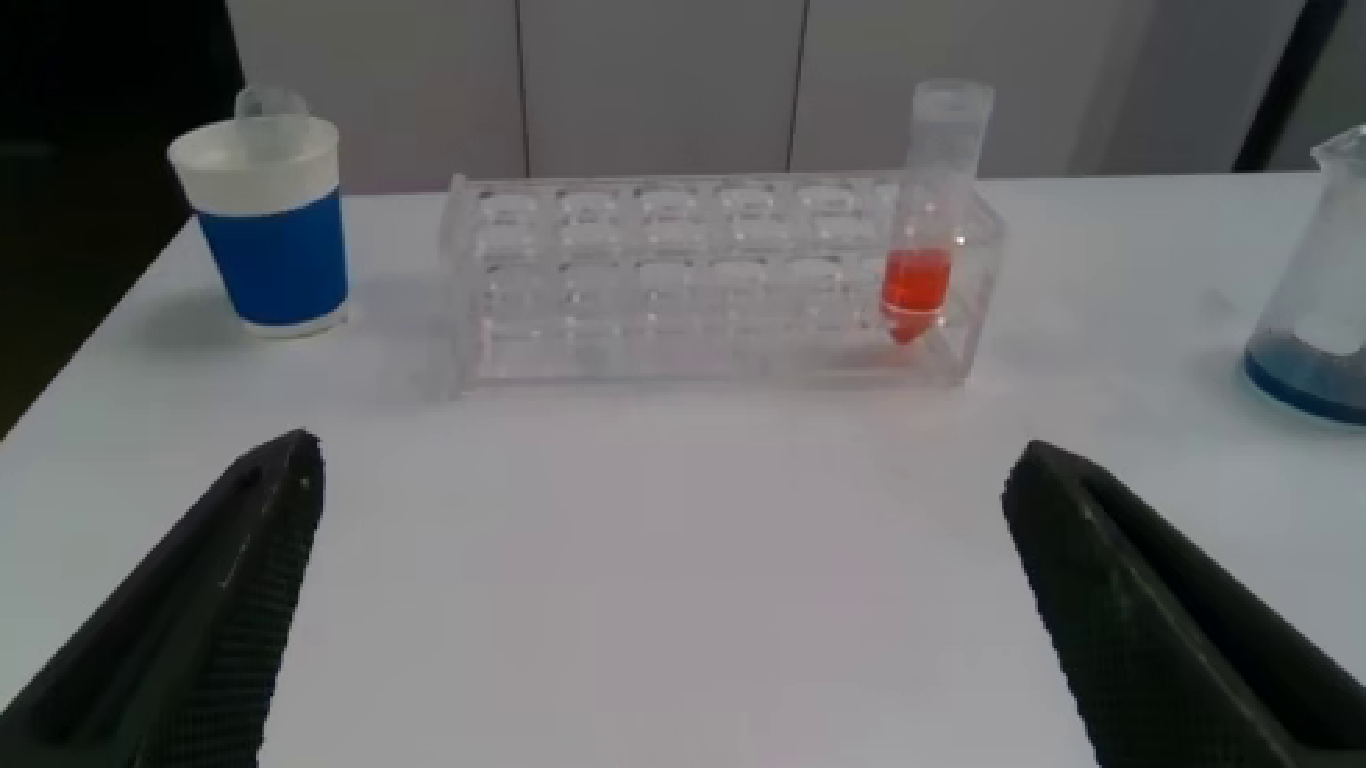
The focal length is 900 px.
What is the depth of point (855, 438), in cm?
38.6
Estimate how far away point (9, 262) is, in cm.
229.1
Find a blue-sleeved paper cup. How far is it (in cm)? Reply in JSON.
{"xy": [265, 204], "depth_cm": 41.1}
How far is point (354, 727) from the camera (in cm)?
27.9
